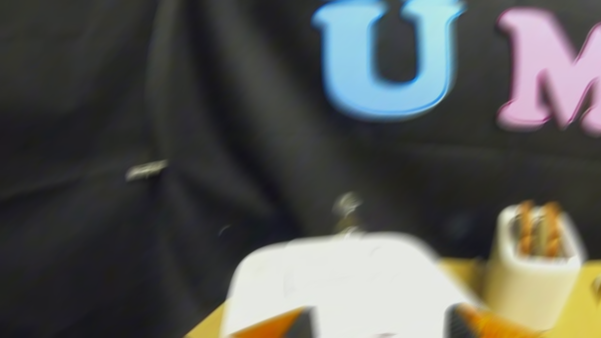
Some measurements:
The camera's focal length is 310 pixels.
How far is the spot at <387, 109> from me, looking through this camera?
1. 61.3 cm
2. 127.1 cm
1
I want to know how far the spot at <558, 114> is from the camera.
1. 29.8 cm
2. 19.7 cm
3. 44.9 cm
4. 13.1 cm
3
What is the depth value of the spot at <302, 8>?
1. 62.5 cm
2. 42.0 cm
1
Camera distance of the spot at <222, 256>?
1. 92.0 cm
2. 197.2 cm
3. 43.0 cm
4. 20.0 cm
1
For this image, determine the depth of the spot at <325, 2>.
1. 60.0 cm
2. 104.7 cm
1
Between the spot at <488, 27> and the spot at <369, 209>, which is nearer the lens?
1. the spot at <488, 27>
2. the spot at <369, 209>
1
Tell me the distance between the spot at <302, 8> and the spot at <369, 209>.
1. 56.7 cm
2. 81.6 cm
1
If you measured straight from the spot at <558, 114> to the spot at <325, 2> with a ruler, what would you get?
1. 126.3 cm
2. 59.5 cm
2
